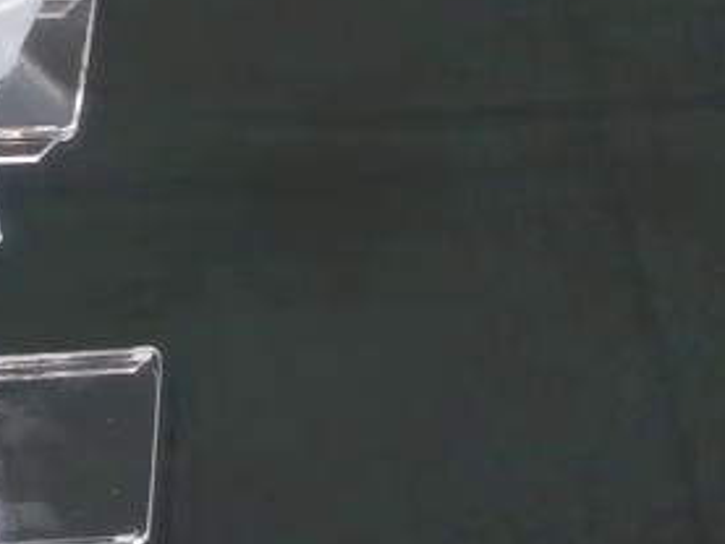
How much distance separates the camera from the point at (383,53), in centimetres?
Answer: ~79.5 cm
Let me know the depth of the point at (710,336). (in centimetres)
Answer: ~64.9 cm
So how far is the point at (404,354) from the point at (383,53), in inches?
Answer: ~8.2 in
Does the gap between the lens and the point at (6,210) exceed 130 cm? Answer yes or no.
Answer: No
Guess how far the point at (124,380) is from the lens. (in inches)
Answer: ~25.1 in
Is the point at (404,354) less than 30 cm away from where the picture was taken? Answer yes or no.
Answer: No
